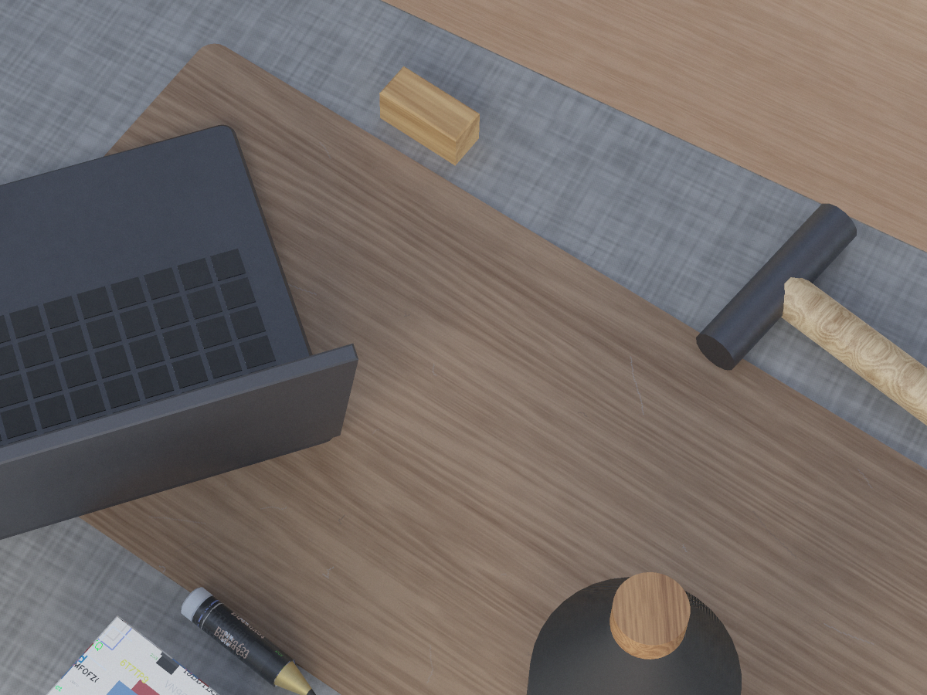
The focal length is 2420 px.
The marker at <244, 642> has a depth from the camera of 1.23 m.
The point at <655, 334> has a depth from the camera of 1.34 m.
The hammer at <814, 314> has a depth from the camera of 1.32 m.
